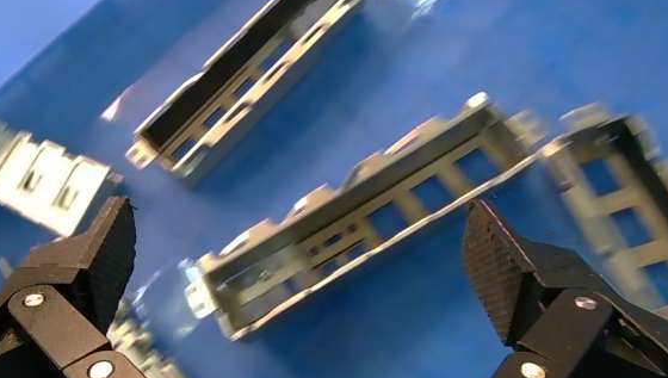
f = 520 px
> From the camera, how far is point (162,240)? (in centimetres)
approx. 22.4 centimetres
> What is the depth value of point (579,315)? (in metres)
approx. 0.100 metres
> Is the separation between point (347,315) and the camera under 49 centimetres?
yes
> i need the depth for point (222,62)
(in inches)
approx. 9.3 inches
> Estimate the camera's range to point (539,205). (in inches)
approx. 8.5 inches
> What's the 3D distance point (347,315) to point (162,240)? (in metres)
approx. 0.088 metres
